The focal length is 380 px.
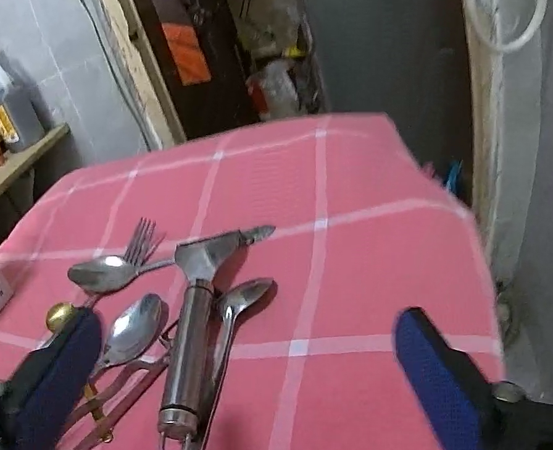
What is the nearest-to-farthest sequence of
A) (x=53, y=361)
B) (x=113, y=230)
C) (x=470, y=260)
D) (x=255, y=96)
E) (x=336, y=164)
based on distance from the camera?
(x=53, y=361) < (x=470, y=260) < (x=336, y=164) < (x=113, y=230) < (x=255, y=96)

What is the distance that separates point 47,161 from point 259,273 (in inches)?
33.71

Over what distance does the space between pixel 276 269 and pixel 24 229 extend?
350 mm

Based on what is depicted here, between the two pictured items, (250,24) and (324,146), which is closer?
(324,146)

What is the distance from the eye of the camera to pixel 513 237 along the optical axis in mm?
855

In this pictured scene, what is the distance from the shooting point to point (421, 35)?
92.1 cm

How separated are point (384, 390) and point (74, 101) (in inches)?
33.64

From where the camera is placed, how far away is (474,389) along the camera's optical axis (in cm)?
7.0

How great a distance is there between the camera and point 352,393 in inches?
6.03

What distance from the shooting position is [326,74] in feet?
3.37

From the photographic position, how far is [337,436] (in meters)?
0.14

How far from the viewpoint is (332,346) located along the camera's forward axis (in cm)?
17.6

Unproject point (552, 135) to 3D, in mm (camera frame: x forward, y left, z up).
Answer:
(609, -568, 172)

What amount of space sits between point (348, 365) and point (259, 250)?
0.382 ft

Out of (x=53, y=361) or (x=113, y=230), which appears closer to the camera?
(x=53, y=361)

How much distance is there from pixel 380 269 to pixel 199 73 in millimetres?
1384

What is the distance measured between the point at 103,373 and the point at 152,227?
140 millimetres

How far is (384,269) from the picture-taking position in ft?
0.69

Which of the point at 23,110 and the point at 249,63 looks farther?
the point at 249,63

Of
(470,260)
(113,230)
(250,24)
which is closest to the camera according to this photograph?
(470,260)

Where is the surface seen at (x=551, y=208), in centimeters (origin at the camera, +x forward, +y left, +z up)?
(67.0, -60.2, 2.7)

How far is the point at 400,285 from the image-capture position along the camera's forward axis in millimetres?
196

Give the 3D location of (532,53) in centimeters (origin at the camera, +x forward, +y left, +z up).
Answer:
(56.4, -51.0, 32.2)
